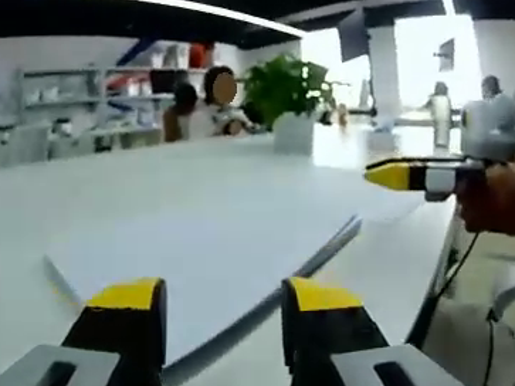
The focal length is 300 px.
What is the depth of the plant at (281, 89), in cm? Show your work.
Physical size: about 27.0 cm
Edges: (245, 99), (325, 77)
Size in the image = sqrt((325 - 245)^2 + (99 - 77)^2) = 83 px
Depth = focal length * physical size / size in the image = 300 * 27.0 / 83 = 97.6 cm
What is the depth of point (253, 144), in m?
1.260
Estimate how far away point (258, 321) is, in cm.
18.7
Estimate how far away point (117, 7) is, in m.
4.389
